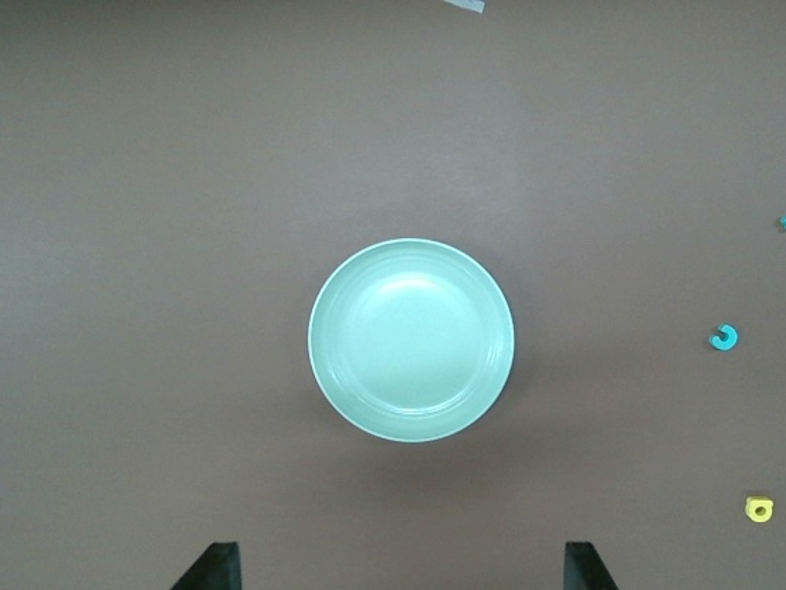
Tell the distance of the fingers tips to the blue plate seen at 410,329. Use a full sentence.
Right now, the blue plate seen at 410,329 is 39.0cm from the gripper tips.
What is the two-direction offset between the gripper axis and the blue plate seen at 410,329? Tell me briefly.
Go 1.8cm to the left and 4.5cm up.
